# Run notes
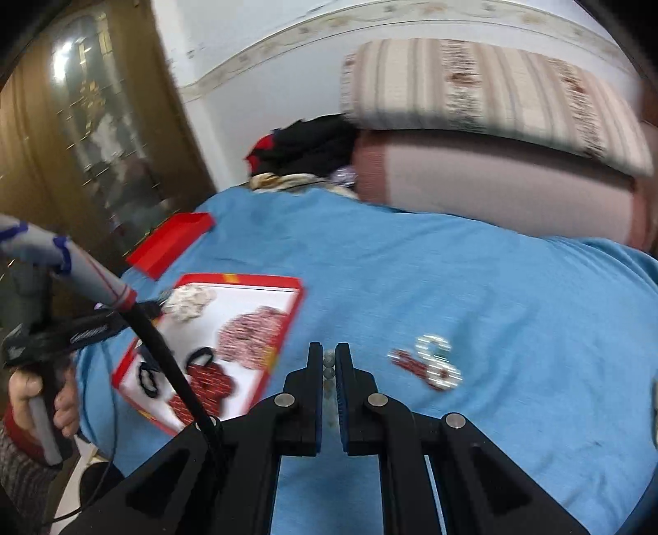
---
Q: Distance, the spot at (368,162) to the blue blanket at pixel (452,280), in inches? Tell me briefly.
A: The distance is about 13.8 in.
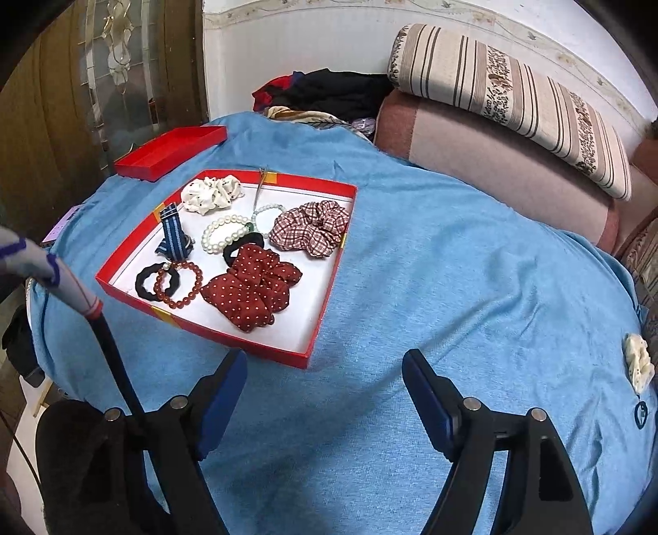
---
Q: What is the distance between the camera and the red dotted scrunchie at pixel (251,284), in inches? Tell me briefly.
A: 8.5 in.
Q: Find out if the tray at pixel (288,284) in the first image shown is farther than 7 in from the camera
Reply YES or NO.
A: YES
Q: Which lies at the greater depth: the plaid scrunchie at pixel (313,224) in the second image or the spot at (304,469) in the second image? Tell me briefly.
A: The plaid scrunchie at pixel (313,224) in the second image sits farther back.
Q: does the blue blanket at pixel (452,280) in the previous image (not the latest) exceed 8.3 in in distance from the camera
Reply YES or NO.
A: YES
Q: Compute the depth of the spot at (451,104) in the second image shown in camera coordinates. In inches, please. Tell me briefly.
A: Maybe 16.7 in.
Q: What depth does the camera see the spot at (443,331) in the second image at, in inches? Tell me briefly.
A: That's 9.0 in.
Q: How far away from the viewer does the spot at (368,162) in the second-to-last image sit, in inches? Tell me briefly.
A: Estimated at 20.9 in.
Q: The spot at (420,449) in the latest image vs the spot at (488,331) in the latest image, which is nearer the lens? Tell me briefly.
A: The spot at (420,449) in the latest image, it seems.
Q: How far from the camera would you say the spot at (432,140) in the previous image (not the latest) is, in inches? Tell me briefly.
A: I'd estimate 16.8 in.
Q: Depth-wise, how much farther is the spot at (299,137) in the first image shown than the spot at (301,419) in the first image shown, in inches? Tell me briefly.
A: The spot at (299,137) in the first image shown is farther by 23.4 in.
